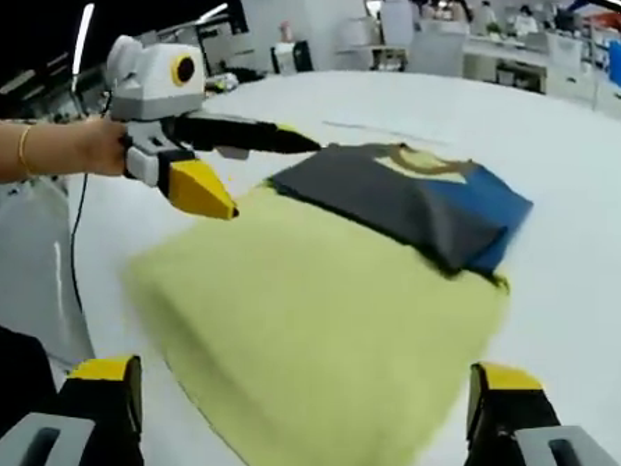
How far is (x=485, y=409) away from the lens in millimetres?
68

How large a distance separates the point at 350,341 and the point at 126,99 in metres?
0.261

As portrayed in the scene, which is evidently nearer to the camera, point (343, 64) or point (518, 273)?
point (518, 273)

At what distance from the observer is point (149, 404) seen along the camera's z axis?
0.617ft

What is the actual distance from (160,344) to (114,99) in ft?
0.730

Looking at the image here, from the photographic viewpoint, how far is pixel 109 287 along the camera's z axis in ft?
1.022

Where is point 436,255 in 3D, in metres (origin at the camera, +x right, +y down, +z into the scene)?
(0.121, 0.022, 0.266)

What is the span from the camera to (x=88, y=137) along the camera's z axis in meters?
0.202

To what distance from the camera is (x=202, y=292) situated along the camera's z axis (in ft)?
0.922

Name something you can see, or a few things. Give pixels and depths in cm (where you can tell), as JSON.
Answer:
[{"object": "bench", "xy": [598, 273]}, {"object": "yellow-green template", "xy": [319, 335], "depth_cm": 22.4}, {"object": "folded garment", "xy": [410, 203], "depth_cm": 33.0}]

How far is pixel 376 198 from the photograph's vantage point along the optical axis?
35.0 cm

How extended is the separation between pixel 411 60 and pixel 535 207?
1.862 m

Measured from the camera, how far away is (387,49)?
6.957 ft

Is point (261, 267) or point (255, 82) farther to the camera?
point (255, 82)

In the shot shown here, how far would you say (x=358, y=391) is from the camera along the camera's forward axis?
7.15 inches

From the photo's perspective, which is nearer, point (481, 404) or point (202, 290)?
point (481, 404)

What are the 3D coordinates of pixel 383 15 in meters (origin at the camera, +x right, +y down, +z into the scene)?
(0.642, -1.840, 1.962)

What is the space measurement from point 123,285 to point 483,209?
1.430 feet
